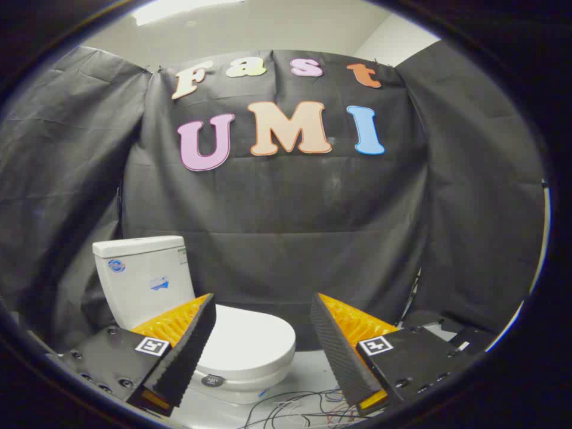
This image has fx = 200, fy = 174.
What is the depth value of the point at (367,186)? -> approximately 777 mm
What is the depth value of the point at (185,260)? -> approximately 630 mm
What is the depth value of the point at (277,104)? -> approximately 736 mm
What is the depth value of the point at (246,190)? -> approximately 759 mm
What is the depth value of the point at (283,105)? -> approximately 735 mm
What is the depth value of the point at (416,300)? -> approximately 789 mm
